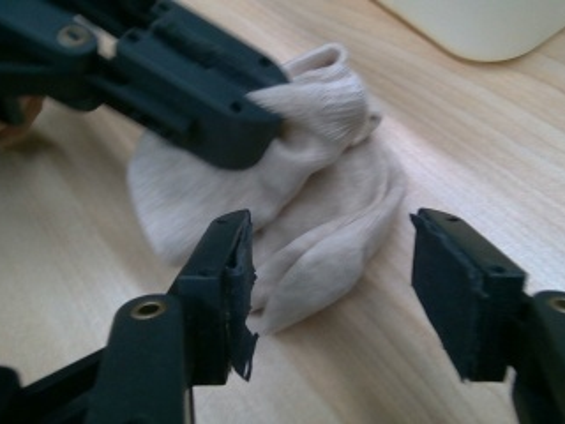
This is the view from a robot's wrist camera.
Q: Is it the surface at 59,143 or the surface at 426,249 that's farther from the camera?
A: surface at 59,143
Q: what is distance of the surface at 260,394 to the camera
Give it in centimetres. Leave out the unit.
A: 12.1
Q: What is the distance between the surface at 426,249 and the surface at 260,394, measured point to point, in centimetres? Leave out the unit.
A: 7.3
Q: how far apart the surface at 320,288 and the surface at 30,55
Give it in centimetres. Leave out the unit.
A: 8.5
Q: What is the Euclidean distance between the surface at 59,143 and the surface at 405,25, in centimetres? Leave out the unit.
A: 17.4
